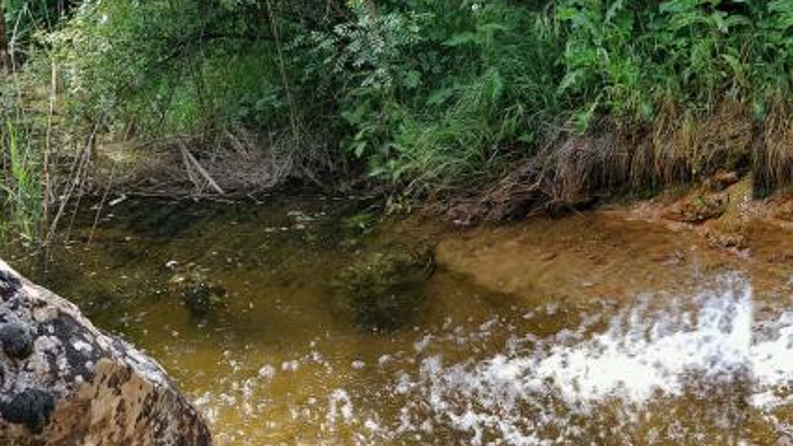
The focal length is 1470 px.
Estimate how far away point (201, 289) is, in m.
5.363
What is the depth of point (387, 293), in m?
5.311
